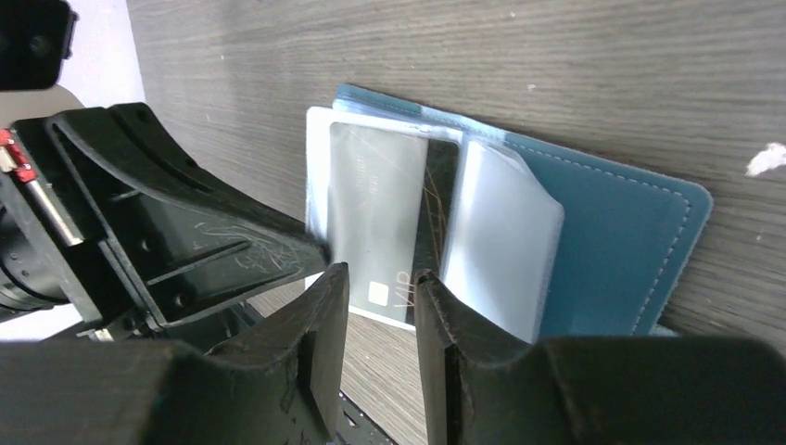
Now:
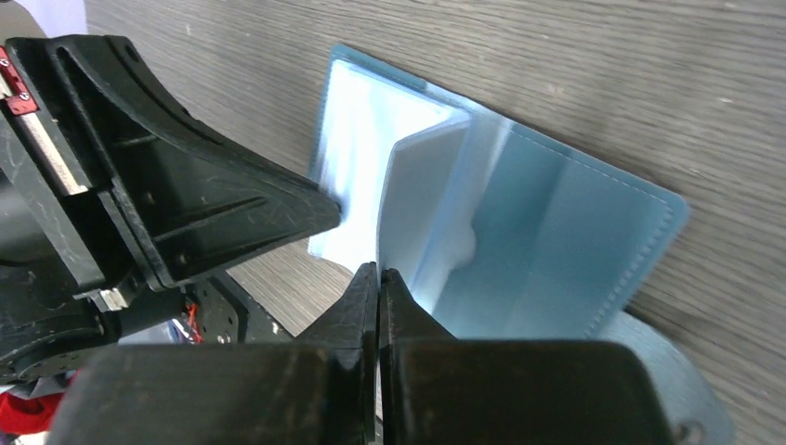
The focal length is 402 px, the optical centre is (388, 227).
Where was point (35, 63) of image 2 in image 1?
moved
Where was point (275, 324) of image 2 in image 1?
hidden
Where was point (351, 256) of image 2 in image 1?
hidden
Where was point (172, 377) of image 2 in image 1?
on the gripper
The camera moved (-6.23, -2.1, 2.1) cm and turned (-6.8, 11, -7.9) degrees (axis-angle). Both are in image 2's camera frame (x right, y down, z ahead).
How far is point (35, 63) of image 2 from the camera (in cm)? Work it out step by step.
Same point in image 1: it moved, so can't triangulate
Depth by eye ≈ 12.8 cm
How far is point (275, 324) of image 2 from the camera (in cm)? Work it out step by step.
Same point in image 1: hidden, so can't triangulate
Depth by eye ≈ 28.6 cm
